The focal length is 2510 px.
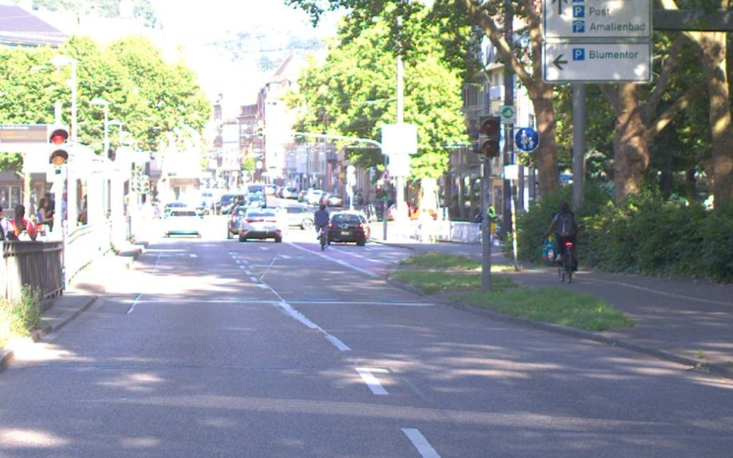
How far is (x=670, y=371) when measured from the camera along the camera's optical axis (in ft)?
78.1

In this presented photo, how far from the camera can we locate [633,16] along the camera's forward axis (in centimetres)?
4227

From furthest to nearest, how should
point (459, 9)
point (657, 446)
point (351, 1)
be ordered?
point (459, 9)
point (351, 1)
point (657, 446)

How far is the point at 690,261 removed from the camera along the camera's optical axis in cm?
5152

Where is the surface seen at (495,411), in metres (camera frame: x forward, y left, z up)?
(19.11, -0.98, -1.38)

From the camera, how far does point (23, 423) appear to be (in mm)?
17561

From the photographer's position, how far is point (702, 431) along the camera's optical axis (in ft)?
59.5

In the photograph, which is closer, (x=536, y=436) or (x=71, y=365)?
(x=536, y=436)

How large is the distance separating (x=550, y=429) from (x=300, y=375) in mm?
5078

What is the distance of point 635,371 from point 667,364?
1108mm

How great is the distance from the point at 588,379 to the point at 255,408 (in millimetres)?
4516

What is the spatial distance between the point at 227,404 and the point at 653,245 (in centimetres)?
3643

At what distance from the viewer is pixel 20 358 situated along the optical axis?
76.1ft

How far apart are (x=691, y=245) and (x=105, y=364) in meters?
29.3

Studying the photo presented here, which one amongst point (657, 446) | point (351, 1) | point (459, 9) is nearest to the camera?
point (657, 446)

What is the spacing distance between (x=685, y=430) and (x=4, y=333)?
324 inches

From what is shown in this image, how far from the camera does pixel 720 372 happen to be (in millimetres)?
23896

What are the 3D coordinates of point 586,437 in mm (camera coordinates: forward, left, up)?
(17261, -1509, -1418)

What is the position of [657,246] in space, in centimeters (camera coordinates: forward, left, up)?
(5520, -637, -38)

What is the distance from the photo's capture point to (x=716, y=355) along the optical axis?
984 inches

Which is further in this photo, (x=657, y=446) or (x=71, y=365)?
(x=71, y=365)

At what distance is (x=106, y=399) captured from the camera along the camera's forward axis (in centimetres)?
1990
